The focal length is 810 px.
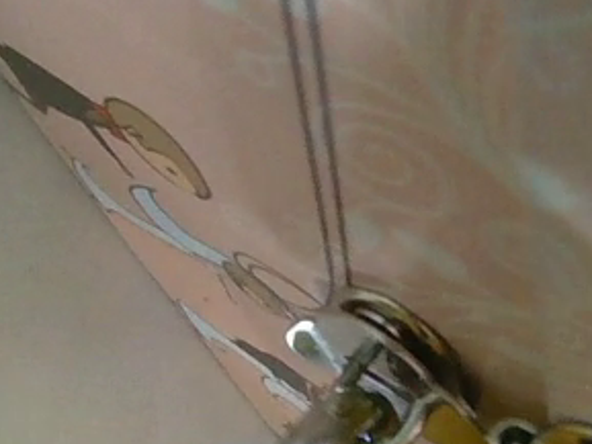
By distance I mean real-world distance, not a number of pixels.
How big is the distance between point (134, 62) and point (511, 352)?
0.037m

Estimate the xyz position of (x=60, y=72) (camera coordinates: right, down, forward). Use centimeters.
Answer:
(-2.3, -1.4, 7.6)

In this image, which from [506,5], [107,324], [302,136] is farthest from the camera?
[107,324]

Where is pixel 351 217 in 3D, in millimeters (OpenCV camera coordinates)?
(4, 0, 63)

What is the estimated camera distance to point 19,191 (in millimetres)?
104

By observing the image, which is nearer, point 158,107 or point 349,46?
point 349,46

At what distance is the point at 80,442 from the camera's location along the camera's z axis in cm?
13.1

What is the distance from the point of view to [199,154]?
72mm

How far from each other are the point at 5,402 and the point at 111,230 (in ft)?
0.096

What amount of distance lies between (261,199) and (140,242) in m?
0.048

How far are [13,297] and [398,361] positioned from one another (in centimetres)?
6.3

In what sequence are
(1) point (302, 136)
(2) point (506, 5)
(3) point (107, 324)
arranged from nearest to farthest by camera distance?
(2) point (506, 5) → (1) point (302, 136) → (3) point (107, 324)

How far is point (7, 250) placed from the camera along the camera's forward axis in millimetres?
106

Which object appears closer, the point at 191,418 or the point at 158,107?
the point at 158,107

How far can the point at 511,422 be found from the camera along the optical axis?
7.0cm

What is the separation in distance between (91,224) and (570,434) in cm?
7.5

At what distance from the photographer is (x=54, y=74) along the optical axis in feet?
0.255

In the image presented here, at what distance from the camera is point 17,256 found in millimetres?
108

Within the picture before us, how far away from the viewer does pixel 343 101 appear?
51mm

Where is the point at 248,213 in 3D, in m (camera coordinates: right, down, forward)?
(-0.005, -0.001, 0.077)

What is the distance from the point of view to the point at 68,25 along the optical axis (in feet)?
0.218

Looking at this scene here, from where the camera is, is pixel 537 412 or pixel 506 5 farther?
pixel 537 412
